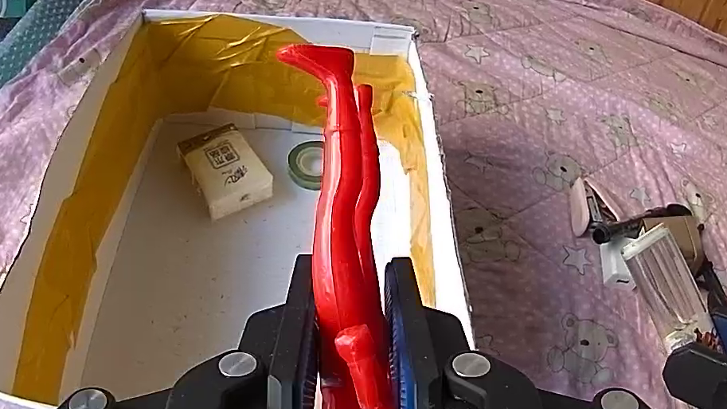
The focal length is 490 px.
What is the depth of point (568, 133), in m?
0.498
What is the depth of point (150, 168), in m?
0.394
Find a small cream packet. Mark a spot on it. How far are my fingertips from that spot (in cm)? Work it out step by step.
Where the fingertips would meet: pixel (350, 270), depth ≈ 13.1 cm
Small cream packet: pixel (229, 174), depth ≈ 37.6 cm
Ahead = object depth − fingertip depth = 37.6 − 13.1 = 24.5 cm
Right of the fingertips ≈ -9.5 cm
Down from the fingertips ≈ -1.1 cm
Distance = √(ahead² + right² + down²) = √(24.5² + (-9.5)² + (-1.1)²) = 26.3 cm
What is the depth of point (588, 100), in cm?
54.1
